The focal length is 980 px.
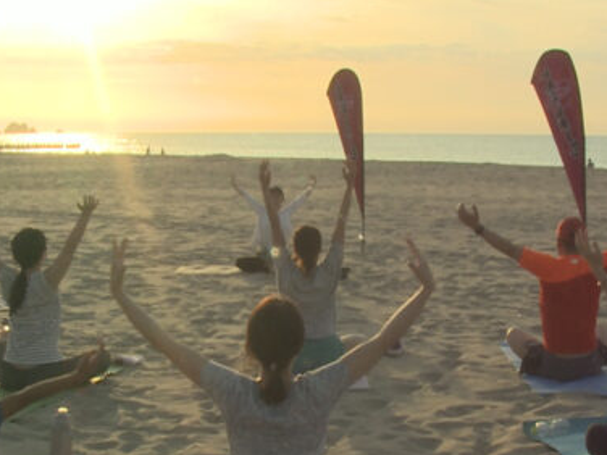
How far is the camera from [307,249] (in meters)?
7.34

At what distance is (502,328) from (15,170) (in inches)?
1450

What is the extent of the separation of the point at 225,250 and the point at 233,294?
4398mm

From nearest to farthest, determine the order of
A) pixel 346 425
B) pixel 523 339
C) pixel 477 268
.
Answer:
1. pixel 346 425
2. pixel 523 339
3. pixel 477 268

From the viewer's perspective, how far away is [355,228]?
2004 centimetres

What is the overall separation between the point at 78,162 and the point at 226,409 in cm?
4902

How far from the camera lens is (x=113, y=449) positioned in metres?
6.46

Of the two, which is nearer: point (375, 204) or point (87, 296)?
point (87, 296)

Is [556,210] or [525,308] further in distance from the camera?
[556,210]

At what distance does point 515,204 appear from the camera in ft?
92.8

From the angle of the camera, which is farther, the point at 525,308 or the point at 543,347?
the point at 525,308

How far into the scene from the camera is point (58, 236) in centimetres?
1937

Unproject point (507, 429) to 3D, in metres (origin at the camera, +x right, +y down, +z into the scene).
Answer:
(1.43, 1.42, 6.69)

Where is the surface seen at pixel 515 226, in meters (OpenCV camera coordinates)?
(4.87, -0.02, 22.06)

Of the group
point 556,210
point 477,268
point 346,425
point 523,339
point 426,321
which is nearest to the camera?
point 346,425

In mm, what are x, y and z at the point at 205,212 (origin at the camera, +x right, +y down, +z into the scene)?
(-2369, -368, 24314)

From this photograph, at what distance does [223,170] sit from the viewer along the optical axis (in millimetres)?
45847

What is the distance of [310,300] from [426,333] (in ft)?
8.30

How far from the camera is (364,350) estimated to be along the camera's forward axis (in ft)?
13.7

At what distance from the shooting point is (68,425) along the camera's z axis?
5.69m

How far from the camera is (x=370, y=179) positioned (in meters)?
38.1

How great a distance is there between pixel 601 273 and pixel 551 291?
118 inches

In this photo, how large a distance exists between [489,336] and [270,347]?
243 inches
